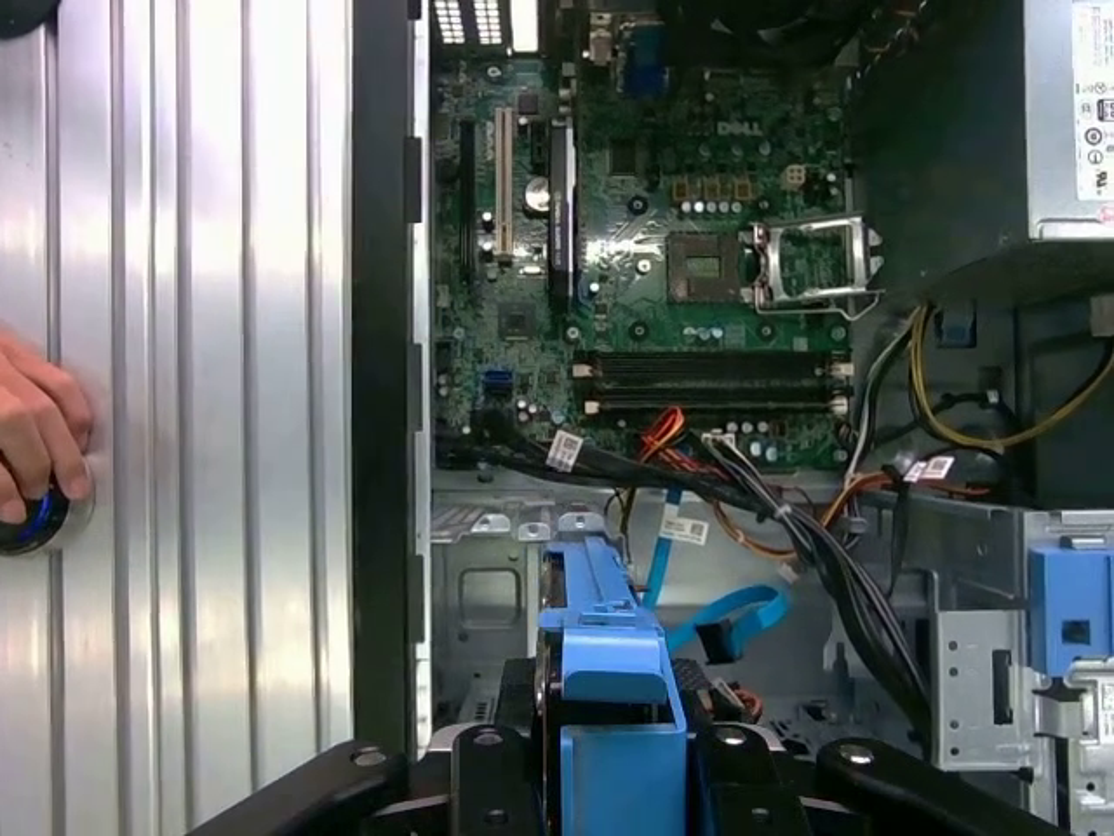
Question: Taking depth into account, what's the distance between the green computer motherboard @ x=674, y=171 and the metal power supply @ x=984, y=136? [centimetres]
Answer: 16.2 cm

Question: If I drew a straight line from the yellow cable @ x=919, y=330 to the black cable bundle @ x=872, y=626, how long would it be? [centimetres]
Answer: 17.8 cm

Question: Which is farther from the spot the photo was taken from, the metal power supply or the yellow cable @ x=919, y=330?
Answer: the yellow cable

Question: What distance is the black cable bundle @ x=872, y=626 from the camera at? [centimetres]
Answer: 30.3 cm

